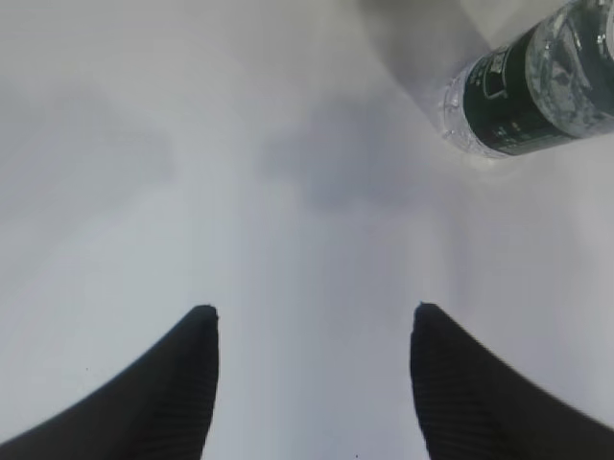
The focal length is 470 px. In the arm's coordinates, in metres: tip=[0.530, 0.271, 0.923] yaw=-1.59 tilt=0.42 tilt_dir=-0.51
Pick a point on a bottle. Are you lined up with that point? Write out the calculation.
Bottle: pixel (540, 93)
Where the gripper would land: (261, 273)
Gap right in the picture ≈ 0.102 m
Gap up in the picture ≈ 0.082 m
Picture right, in the arm's axes = (cos(yaw), sin(yaw)) = (cos(-1.59), sin(-1.59)) = (-0.019, -1.000)
Picture up, in the arm's axes = (-sin(yaw), cos(yaw)) = (1.000, -0.019)
Move = gap right × picture right + gap up × picture up = 0.102 × (-0.019, -1.000) + 0.082 × (1.000, -0.019) = (0.080, -0.104) m
New position = tip + move = (0.530, 0.271) + (0.080, -0.104) = (0.610, 0.167) m
Distance to move = √(0.080² + (-0.104)²) = 0.131 m
Lined up (within 0.02 m)? 0.131 ≥ 0.02, so no
